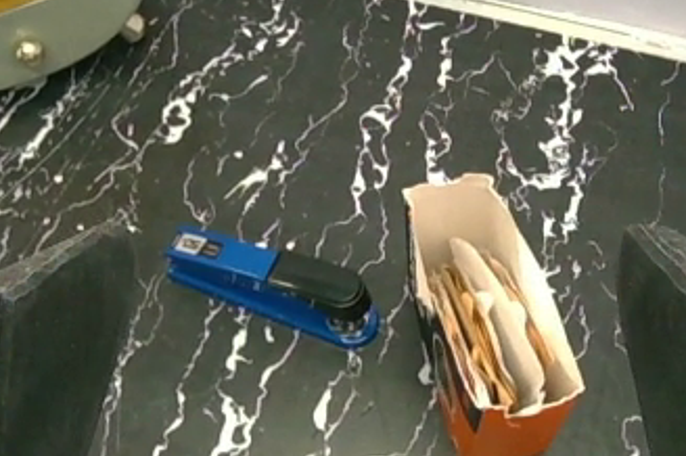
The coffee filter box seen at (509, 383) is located 12in from the end effector's fingertips.
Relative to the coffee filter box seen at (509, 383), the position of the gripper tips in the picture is higher.
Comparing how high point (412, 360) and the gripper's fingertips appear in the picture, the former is lower.
